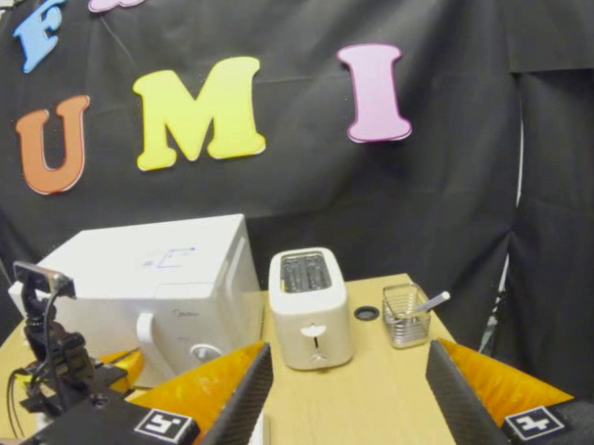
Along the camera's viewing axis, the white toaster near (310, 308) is 44.8 centimeters out.
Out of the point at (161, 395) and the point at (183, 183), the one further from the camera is the point at (183, 183).
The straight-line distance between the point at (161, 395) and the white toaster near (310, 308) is 37.4 centimeters.
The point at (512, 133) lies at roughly 74.0 centimeters from the camera.
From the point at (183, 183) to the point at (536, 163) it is 99.7 centimeters.
